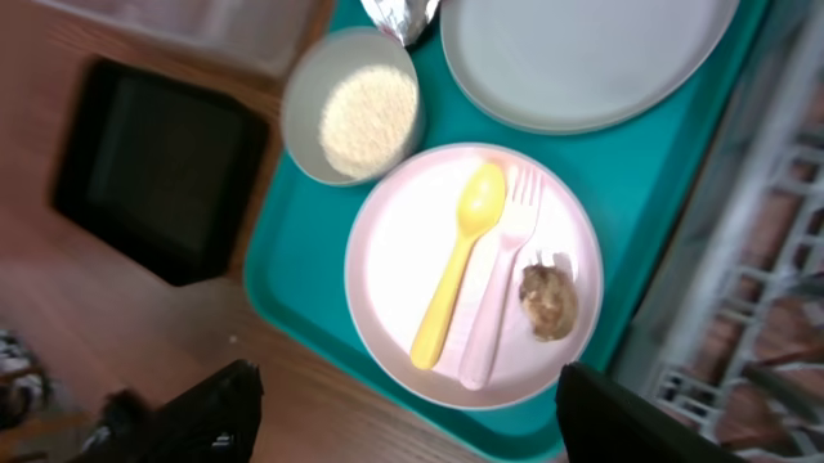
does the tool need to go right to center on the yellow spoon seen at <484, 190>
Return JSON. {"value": true}
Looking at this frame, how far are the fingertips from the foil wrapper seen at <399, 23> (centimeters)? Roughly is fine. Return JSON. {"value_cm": 31}
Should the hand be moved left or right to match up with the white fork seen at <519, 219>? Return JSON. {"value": "right"}
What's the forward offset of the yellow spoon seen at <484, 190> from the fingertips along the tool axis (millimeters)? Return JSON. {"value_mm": 214}
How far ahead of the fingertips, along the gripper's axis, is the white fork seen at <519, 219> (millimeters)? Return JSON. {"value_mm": 201}
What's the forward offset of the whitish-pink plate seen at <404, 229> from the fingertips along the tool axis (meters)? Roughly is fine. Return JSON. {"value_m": 0.23}
